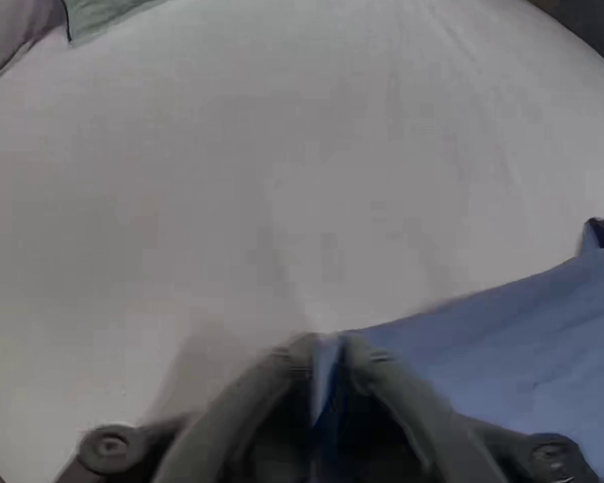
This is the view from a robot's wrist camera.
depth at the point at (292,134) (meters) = 0.168
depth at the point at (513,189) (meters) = 0.164
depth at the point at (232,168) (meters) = 0.156
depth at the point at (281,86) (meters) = 0.187
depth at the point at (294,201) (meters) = 0.150
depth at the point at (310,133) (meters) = 0.169
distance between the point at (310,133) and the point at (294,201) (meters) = 0.050
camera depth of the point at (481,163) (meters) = 0.171
